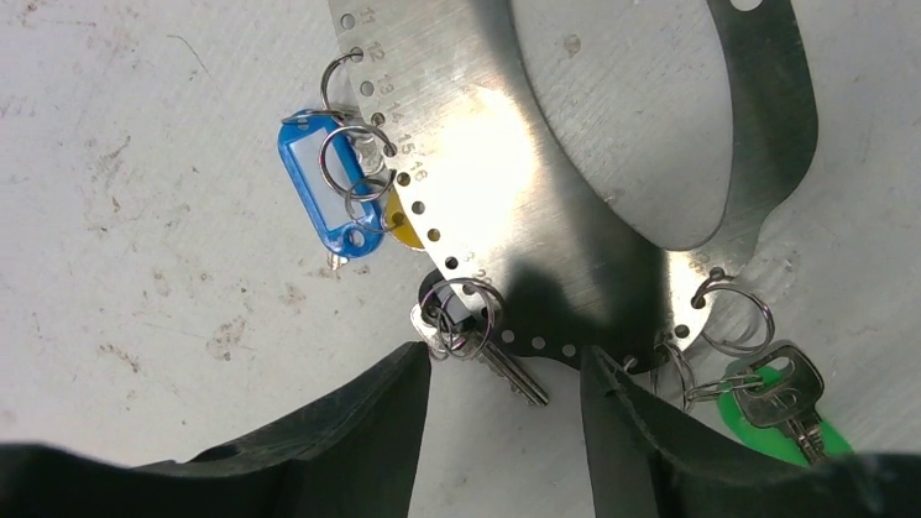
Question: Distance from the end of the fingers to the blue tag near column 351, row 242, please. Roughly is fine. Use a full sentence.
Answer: The straight-line distance between the gripper tips and the blue tag near column 351, row 242 is 65 millimetres.

